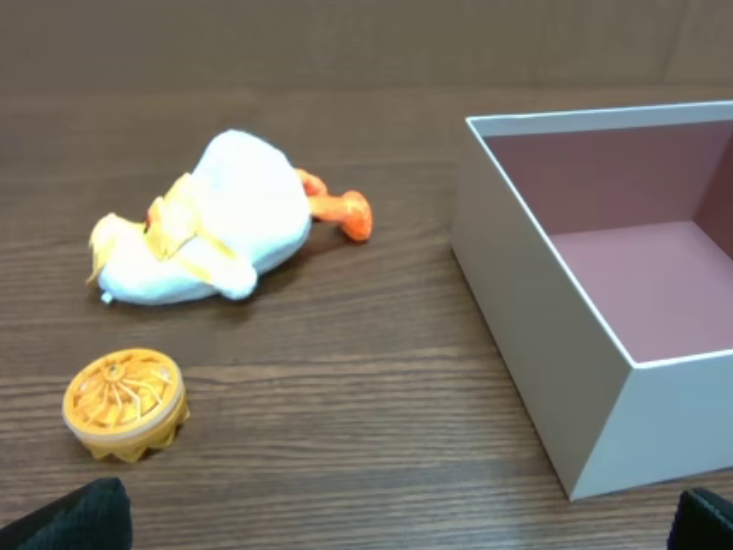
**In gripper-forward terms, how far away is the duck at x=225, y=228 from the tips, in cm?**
about 22.1 cm

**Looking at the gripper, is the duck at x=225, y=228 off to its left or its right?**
left

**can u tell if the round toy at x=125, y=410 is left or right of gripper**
left

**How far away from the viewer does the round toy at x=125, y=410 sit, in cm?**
about 24.4 cm

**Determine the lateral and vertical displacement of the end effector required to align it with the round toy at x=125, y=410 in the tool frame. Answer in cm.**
12.3 cm to the left, then 7.5 cm down

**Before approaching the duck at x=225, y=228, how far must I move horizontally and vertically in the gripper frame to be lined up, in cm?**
9.8 cm to the left, then 2.1 cm down

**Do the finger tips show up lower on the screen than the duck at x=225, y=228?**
yes

